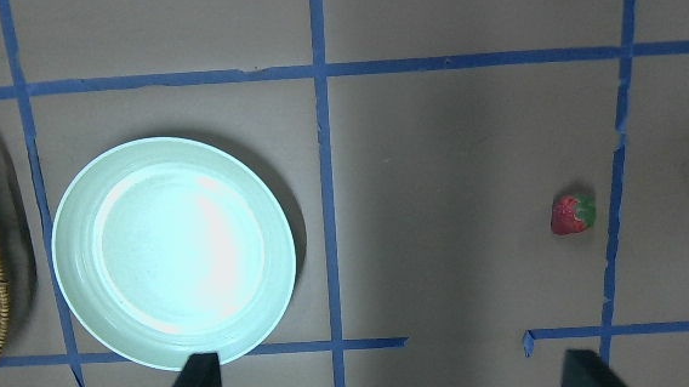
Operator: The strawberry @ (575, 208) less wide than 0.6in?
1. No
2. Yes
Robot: 1. No
